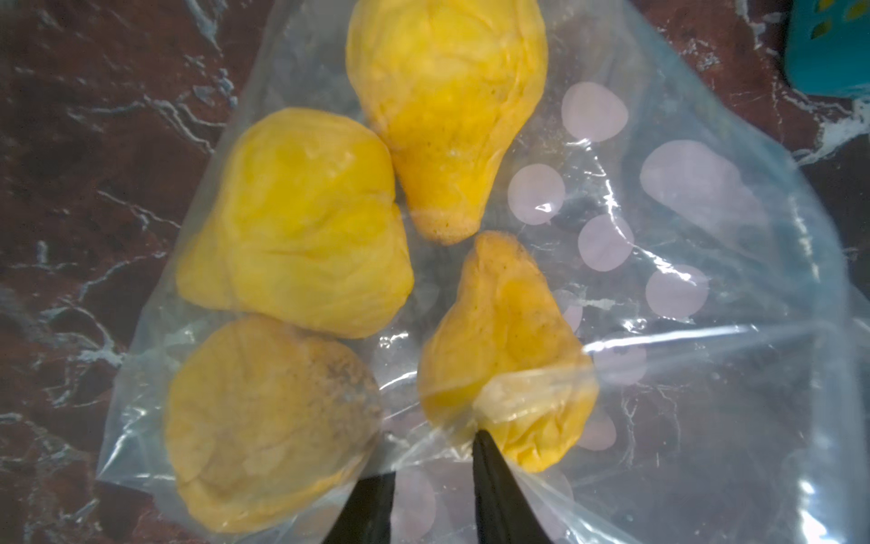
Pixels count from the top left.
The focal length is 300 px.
The yellow fruit seen at (445, 61) sideways from the fingers: how far (centimeters)? Return JSON. Positive means right.
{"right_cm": 0.3}
How far left/right must the TCP travel to sit in line with the bag seen at (614, 195) (centimeters)? Return JSON. Use signs: + is right.
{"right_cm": 9.2}
In the tool frame, what's the up-or-down component of the offset to the bag seen at (614, 195) from the tool axis (centimeters)? Return JSON. Positive means down.
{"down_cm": -5.0}
Should the gripper go up or down in the onboard camera view so it's aimed squarely at the yellow fruit seen at (445, 61)? Return JSON.
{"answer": "up"}
How far back from the lens is the bag seen at (614, 195) (centimeters)? Return JSON.
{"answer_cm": 15.5}
would 6 cm of forward travel leave the gripper short of the yellow fruit seen at (445, 61)
Return JSON.
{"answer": false}
